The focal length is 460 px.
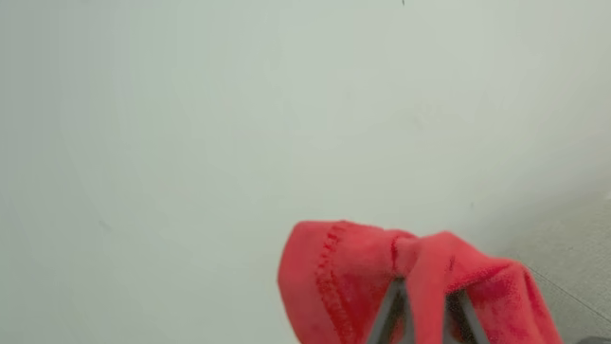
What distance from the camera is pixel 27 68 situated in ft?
1.758

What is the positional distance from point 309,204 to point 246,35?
0.777 feet

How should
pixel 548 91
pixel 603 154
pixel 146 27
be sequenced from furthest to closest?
pixel 603 154 → pixel 548 91 → pixel 146 27

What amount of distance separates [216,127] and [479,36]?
412 mm

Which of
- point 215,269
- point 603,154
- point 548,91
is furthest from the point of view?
point 603,154

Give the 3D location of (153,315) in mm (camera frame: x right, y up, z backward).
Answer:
(-204, -196, -665)

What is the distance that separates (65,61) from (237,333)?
16.42 inches

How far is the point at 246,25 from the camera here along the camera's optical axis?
59.2 cm

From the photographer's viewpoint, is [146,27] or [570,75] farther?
[570,75]

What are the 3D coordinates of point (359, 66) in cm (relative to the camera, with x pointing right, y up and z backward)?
(7.5, 14.1, -65.6)

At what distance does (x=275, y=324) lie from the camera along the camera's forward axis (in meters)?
0.741

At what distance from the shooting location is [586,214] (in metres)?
0.573

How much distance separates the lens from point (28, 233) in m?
0.581

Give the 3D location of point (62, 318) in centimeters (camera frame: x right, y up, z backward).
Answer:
(-29.7, -18.4, -62.4)

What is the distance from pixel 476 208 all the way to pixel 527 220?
0.505 ft

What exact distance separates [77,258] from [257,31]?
343mm

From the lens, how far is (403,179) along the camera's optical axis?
2.436 ft

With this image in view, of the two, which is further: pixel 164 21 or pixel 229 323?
pixel 229 323

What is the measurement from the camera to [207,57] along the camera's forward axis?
58.9 centimetres

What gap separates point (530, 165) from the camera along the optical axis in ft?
2.757

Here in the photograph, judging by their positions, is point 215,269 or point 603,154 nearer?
point 215,269

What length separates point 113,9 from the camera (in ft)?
1.789

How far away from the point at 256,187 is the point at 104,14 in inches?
9.77
